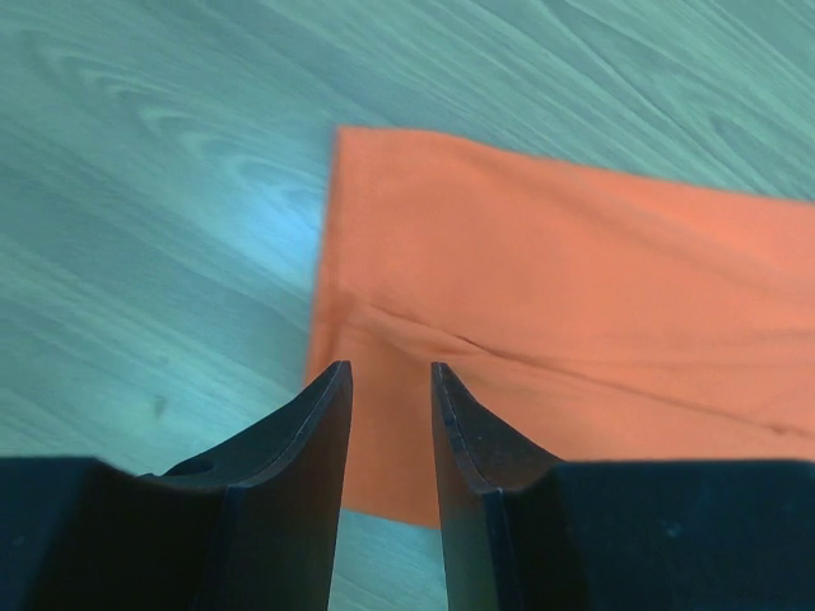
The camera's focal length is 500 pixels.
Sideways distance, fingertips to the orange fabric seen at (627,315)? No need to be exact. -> 5 in to the right
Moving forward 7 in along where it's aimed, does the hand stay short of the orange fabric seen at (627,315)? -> no
